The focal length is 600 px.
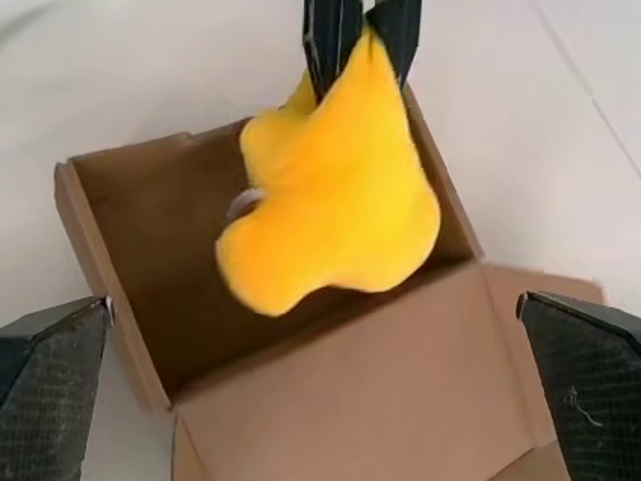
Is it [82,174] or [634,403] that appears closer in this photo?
[634,403]

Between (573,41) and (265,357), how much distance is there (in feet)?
1.11

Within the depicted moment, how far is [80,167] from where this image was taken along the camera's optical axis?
0.682ft

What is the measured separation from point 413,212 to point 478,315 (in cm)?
11.4

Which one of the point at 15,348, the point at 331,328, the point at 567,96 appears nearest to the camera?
the point at 15,348

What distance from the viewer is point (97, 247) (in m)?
0.19

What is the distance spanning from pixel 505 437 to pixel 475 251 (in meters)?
0.09

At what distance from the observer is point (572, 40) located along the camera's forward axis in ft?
1.41

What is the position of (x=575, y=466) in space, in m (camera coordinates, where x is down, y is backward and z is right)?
(0.033, -0.087, 0.037)

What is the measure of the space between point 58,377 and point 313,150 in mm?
107

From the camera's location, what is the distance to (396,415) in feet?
0.82

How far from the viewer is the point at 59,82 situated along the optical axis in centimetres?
31.5

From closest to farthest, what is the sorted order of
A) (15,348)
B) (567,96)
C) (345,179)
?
1. (15,348)
2. (345,179)
3. (567,96)

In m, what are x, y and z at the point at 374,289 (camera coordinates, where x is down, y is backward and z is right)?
(0.016, -0.193, 0.017)

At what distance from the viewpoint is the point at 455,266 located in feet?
0.90

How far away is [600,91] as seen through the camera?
1.351ft

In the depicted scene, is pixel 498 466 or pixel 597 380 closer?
pixel 597 380

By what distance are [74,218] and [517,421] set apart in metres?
0.21

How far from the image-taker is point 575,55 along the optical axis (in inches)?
16.65

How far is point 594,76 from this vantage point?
0.42m

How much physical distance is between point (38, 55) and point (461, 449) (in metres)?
0.30

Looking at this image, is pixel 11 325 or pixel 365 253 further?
pixel 365 253

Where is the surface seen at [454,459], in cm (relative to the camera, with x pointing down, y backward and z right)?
(9.6, -26.0, 5.8)
